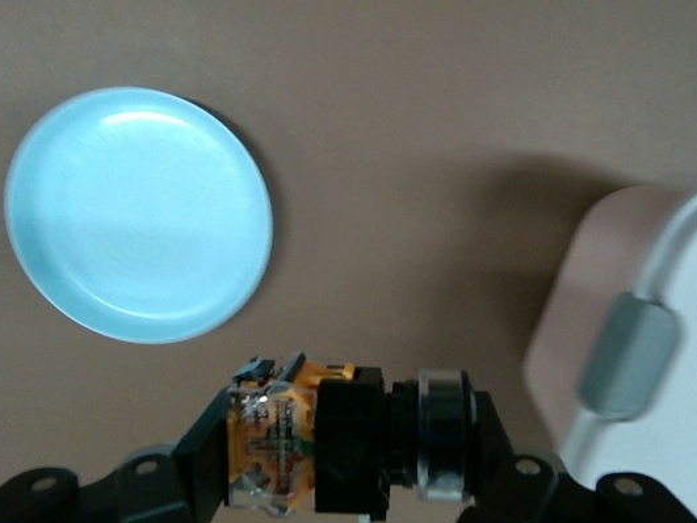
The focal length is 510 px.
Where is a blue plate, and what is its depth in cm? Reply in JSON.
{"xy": [139, 214], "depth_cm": 37.5}
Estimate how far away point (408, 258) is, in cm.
40.1
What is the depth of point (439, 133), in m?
0.38
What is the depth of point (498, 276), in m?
0.41
